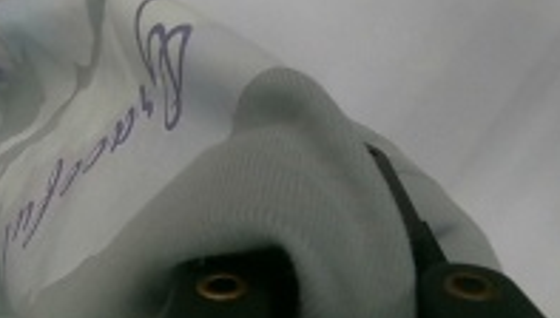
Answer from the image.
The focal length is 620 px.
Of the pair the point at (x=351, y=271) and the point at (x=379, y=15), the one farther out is the point at (x=379, y=15).
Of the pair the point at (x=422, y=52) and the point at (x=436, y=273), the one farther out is the point at (x=422, y=52).
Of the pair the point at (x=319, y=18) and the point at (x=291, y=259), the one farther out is the point at (x=319, y=18).
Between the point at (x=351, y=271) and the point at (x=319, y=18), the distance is 9.6 inches.
